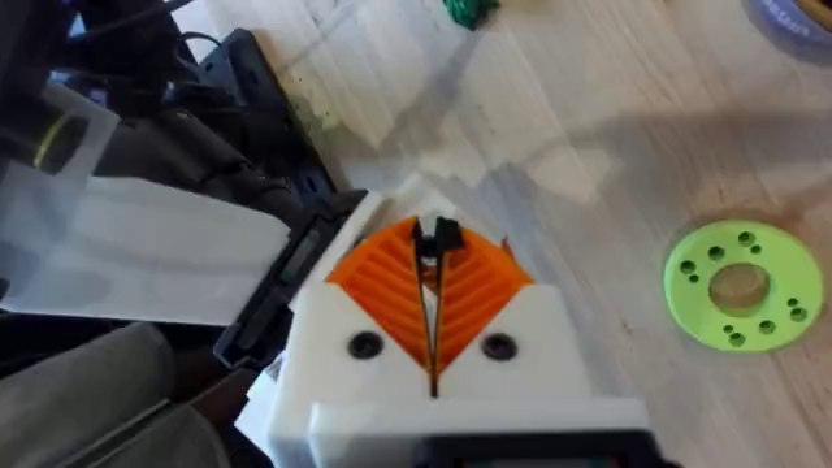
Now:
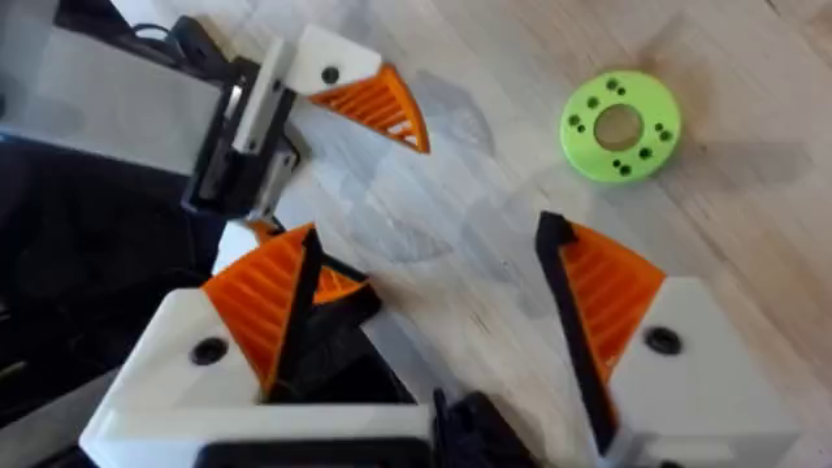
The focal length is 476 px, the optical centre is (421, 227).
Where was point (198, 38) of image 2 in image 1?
[252, 57]
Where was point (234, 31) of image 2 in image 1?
[295, 59]
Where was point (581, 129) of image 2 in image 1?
[694, 279]
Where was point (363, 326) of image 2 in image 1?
hidden
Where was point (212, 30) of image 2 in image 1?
[269, 50]
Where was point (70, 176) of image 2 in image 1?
hidden
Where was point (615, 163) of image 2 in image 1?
[726, 328]
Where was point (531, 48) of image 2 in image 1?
[649, 163]
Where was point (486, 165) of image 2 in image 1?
[565, 282]
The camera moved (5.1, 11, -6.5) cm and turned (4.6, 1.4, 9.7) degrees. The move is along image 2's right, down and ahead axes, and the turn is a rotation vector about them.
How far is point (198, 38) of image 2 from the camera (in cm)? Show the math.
Match in image 1: (252, 57)
Lens distortion: small
Corrected for the turn = (252, 57) rotated by (-4.6, -1.4, -9.7) degrees = (220, 129)
Shift in y = 129 - 38 = 91 px
Pixels from centre = 129 - 227 = -98 px
Depth = (focal length × move down - pixels from centre × move ahead) / shift = (476 × 11 - (-98) × (-6.5)) / 91 = (5236 - 637) / 91 = 4599 / 91 = 50.5 cm
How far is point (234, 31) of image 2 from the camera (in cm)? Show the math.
Match in image 1: (295, 59)
Lens distortion: small
Corrected for the turn = (295, 59) rotated by (-4.6, -1.4, -9.7) degrees = (263, 124)
Shift in y = 124 - 31 = 93 px
Pixels from centre = 124 - 227 = -103 px
Depth = (focal length × move down - pixels from centre × move ahead) / shift = (476 × 11 - (-103) × (-6.5)) / 93 = (5236 - 669.5) / 93 = 4566.5 / 93 = 49.1 cm
